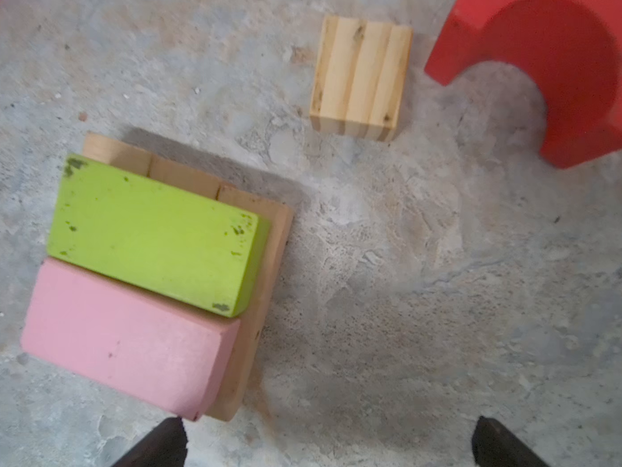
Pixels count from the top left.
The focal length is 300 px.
Seen from the camera, the offset of the pink brick at pixel column 123, row 333 from the small tan block at pixel column 357, row 78 is 2.8 in to the left, 3.0 in down and 0.2 in back.
In image terms, the vertical direction the pink brick at pixel column 123, row 333 must move to reach the red arch at pixel column 563, row 69 is up.
In camera directions, the small tan block at pixel column 357, row 78 must be moved to the lime-green brick at pixel column 156, row 230 by 2.4 in to the left, 1.8 in down and 0.3 in back.
In the image, the sideways direction toward the red arch at pixel column 563, row 69 for the gripper is right.
